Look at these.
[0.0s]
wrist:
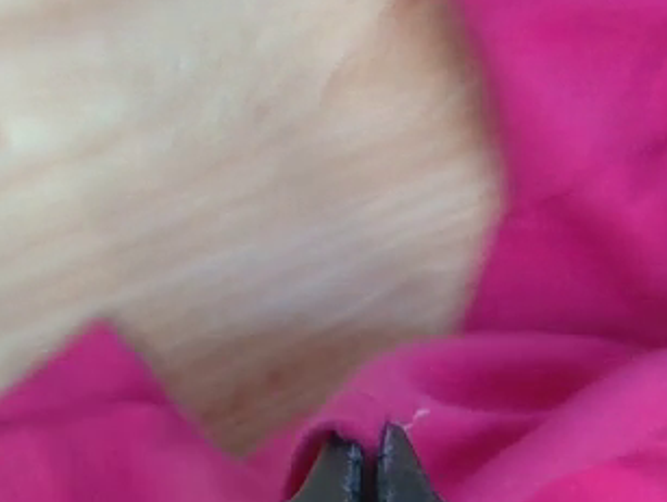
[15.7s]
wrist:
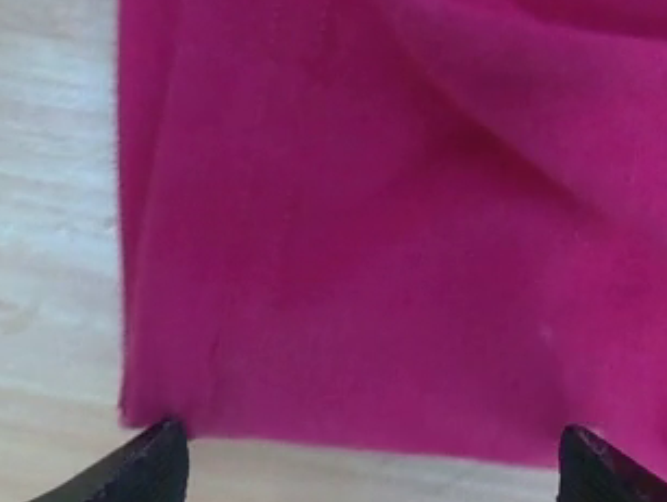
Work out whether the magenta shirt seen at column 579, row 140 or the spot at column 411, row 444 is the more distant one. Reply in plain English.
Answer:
Comparing how far the magenta shirt seen at column 579, row 140 and the spot at column 411, row 444 are from the camera, the farther is the spot at column 411, row 444.
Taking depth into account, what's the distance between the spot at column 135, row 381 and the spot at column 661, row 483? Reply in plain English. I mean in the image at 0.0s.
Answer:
The Euclidean distance from the spot at column 135, row 381 to the spot at column 661, row 483 measures 21.8 cm.
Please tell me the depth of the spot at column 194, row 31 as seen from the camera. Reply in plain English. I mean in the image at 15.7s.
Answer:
The camera is separated from the spot at column 194, row 31 by 14.1 cm.
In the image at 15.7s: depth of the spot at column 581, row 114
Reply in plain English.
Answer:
The depth of the spot at column 581, row 114 is 14.0 cm.
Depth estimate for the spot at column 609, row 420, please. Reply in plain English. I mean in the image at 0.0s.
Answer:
Looking through the camera, the spot at column 609, row 420 is about 31.9 cm away.
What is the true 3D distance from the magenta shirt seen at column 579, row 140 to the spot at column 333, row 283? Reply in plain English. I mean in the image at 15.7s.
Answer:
Between the magenta shirt seen at column 579, row 140 and the spot at column 333, row 283, the distance is 4.9 cm.
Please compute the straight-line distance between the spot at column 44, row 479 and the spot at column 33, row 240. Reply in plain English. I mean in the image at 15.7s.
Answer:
The segment joining the spot at column 44, row 479 and the spot at column 33, row 240 has a length of 5.1 cm.
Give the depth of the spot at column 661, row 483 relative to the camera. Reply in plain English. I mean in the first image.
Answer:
The estimated depth of the spot at column 661, row 483 from the camera is 34.2 cm.
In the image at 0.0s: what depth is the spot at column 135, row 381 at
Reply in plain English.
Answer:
The scene depth at the spot at column 135, row 381 is 30.4 cm.
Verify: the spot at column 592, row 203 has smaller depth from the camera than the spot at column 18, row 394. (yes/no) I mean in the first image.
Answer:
No
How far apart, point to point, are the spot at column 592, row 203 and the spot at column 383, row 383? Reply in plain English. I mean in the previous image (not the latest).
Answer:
Straight-line distance, the spot at column 592, row 203 to the spot at column 383, row 383: 12.2 cm.
